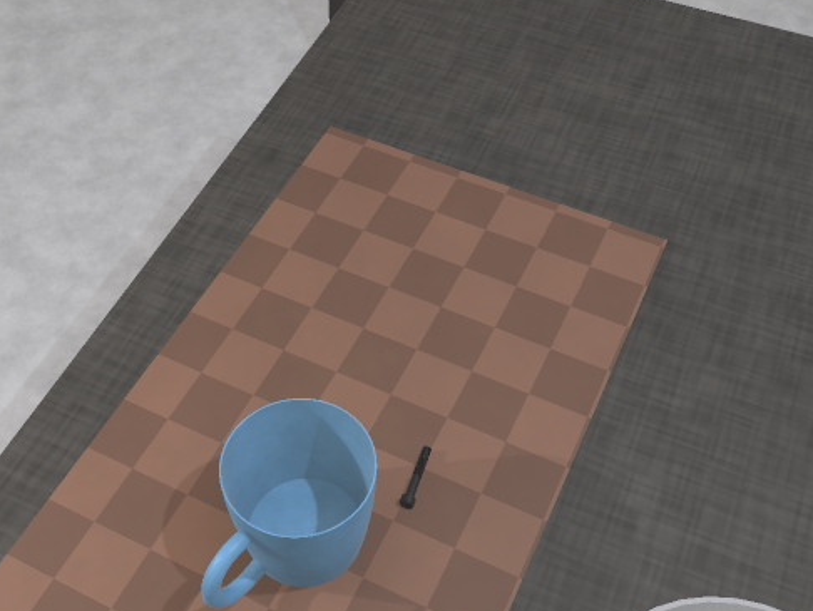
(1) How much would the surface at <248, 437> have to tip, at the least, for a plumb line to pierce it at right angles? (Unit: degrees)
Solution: Around 87°
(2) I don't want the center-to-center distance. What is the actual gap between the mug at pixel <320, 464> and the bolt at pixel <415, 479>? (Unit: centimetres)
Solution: Around 2.3 centimeters
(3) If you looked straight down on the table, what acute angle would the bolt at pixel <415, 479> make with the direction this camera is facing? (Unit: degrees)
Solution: Around 17°
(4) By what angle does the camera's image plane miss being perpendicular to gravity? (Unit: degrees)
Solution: Around 38°
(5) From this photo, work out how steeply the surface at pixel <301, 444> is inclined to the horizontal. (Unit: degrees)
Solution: Around 84°
